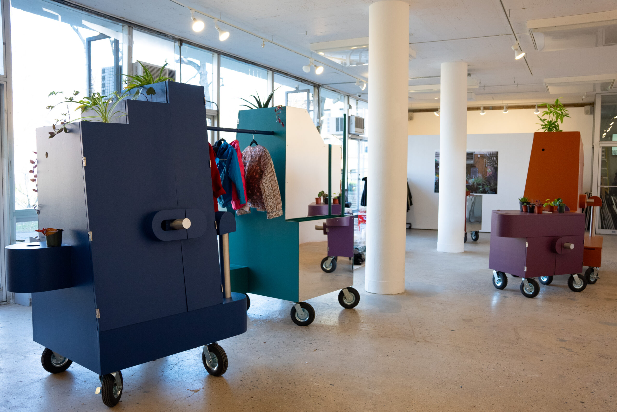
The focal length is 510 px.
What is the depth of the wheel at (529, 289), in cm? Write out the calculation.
Opposite edges: (529, 278), (529, 297)
True size ~ 21.7 cm
Apparent size = 297 - 278 = 19 px
Depth = focal length * true size / apparent size = 510 * 21.7 / 19 = 582.5 cm
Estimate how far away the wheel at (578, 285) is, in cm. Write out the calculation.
Opposite edges: (567, 282), (587, 282)
True size ~ 23.5 cm
Apparent size = 587 - 567 = 20 px
Depth = focal length * true size / apparent size = 510 * 23.5 / 20 = 599.2 cm
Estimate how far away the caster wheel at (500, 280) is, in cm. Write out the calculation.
Opposite edges: (499, 271), (499, 289)
True size ~ 21.5 cm
Apparent size = 289 - 271 = 18 px
Depth = focal length * true size / apparent size = 510 * 21.5 / 18 = 609.2 cm
